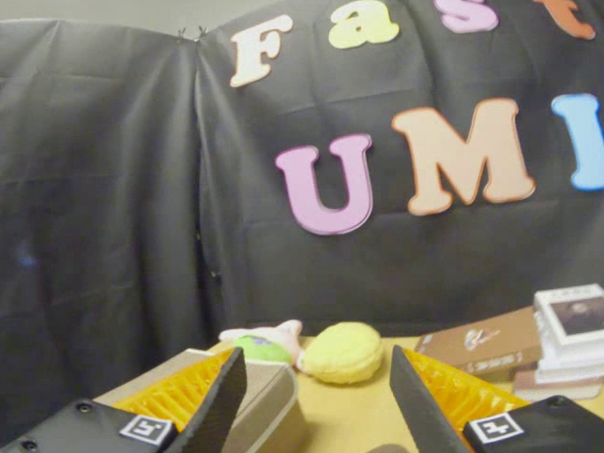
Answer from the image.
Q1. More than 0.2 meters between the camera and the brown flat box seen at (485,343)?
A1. Yes

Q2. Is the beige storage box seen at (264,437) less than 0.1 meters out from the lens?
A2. No

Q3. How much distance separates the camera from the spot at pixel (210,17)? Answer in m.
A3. 1.114 meters

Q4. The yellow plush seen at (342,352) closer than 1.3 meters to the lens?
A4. Yes

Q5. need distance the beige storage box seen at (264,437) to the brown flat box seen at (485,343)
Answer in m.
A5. 0.421 meters

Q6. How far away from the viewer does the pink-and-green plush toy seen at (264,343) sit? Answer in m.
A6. 0.605 meters

